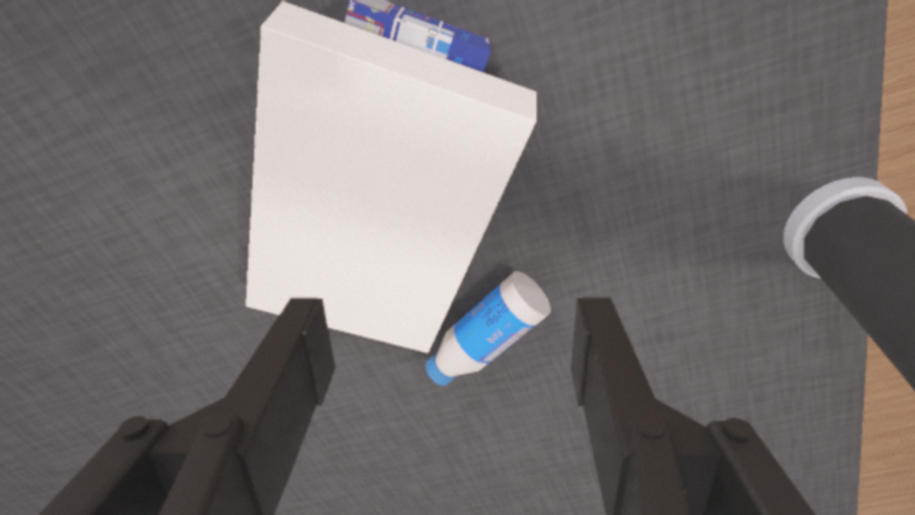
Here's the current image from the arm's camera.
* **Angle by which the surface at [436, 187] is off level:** 11 degrees
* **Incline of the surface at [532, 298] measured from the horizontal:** 89 degrees
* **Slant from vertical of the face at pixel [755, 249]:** 90 degrees
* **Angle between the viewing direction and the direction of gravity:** 33 degrees
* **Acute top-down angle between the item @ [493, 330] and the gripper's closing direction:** 47 degrees
